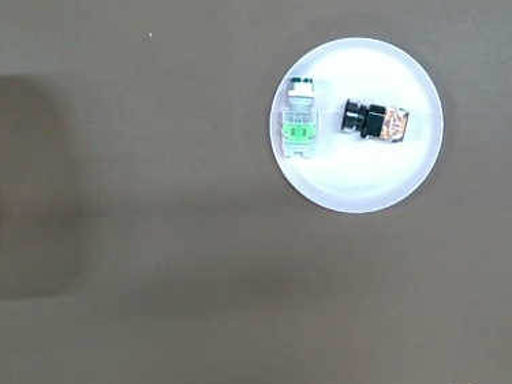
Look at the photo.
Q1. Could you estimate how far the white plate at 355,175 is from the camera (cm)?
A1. 58.8 cm

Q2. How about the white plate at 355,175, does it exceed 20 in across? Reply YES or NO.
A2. NO

